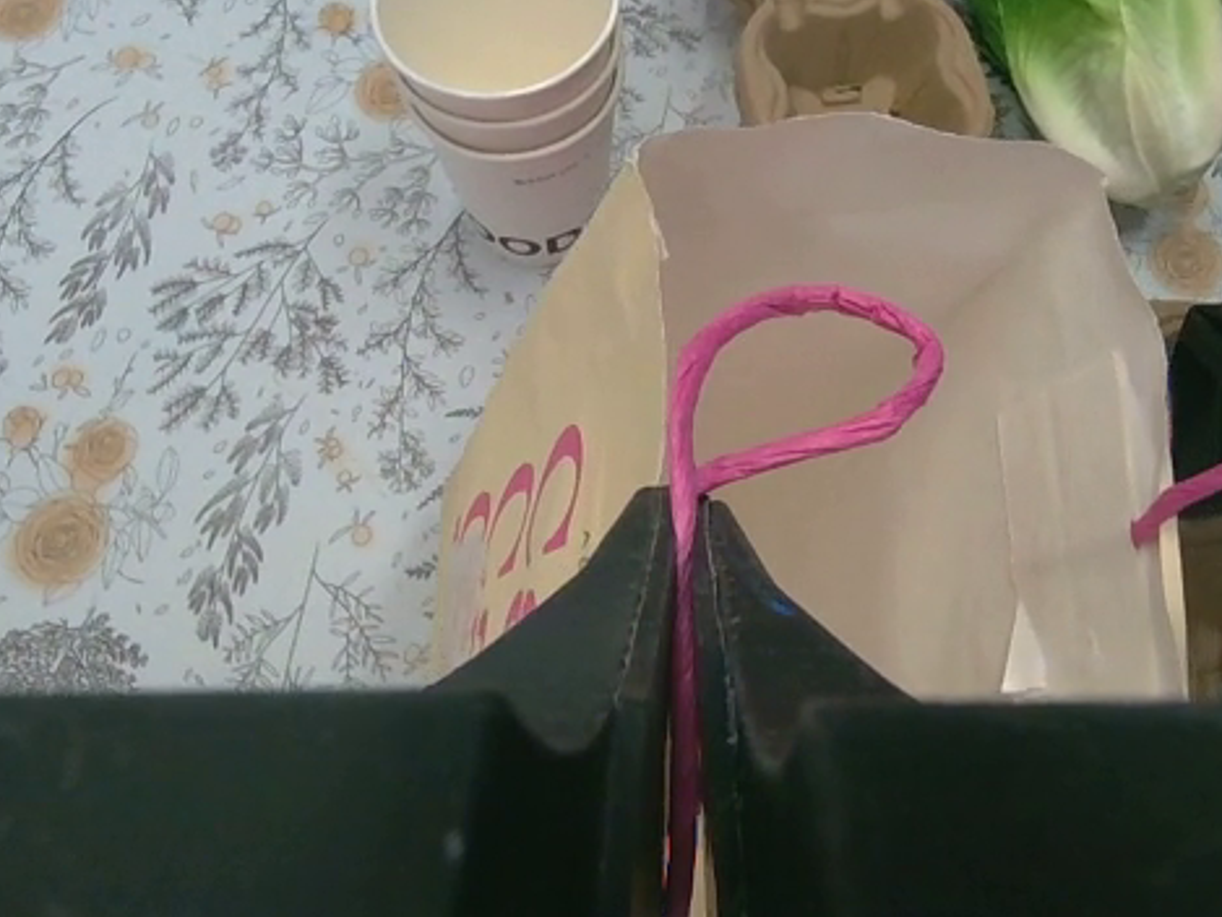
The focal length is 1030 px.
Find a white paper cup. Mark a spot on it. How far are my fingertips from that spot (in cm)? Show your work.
Where the fingertips would meet: pixel (683, 518), depth ≈ 14.9 cm
White paper cup: pixel (496, 1), depth ≈ 38.2 cm
Forward = object depth - fingertip depth = 38.2 - 14.9 = 23.3 cm
Right of the fingertips ≈ -7.3 cm
Down from the fingertips ≈ -16.6 cm
Distance = √(forward² + right² + down²) = √(23.3² + (-7.3)² + (-16.6)²) = 29.5 cm
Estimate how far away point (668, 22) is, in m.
0.539
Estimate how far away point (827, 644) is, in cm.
9.1
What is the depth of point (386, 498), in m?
0.442
